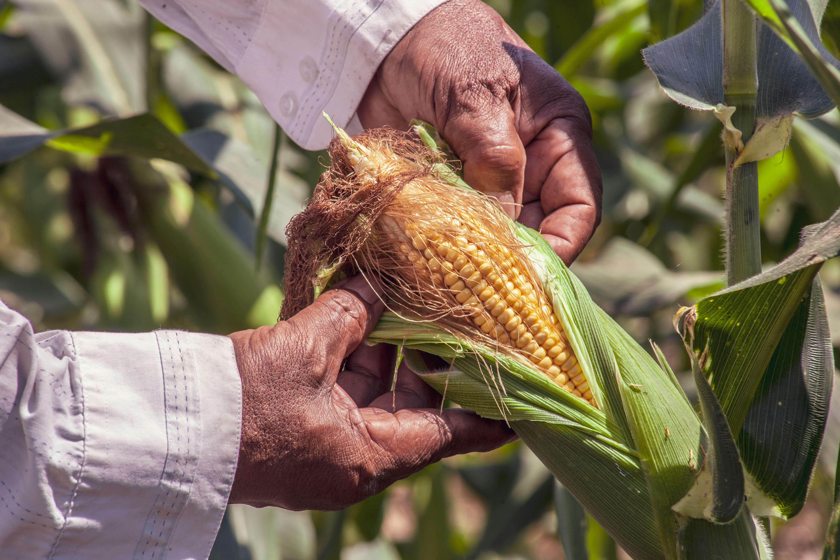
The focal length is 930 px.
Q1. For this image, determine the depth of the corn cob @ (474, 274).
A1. 20.1in.

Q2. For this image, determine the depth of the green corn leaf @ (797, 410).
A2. 18.5in.

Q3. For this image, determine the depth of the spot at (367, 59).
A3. 25.3in.

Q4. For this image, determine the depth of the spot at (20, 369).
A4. 16.5in.

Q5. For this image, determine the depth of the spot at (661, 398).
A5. 19.1in.

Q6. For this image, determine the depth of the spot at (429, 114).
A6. 23.9in.

